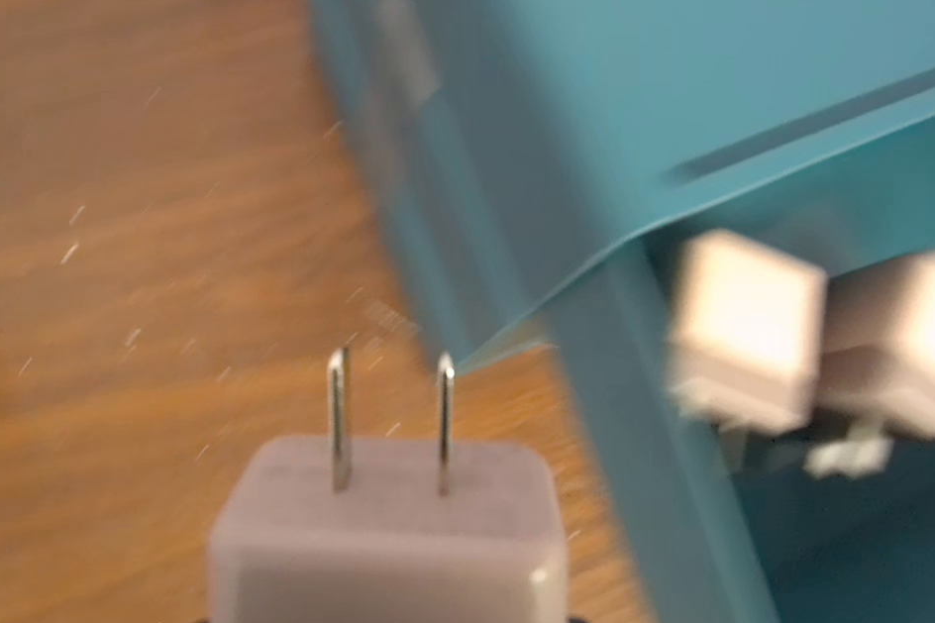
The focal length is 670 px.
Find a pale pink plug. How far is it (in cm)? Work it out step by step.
Position in the image: (384, 569)
Opposite edges: (208, 574), (568, 574)
Span in the image = 568 - 208 = 360 px
Physical span ~ 3.6 cm
Depth = focal length * physical span / span in the image = 670 * 3.6 / 360 = 6.7 cm
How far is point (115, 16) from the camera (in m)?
0.396
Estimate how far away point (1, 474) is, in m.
0.312
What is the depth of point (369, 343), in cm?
35.9
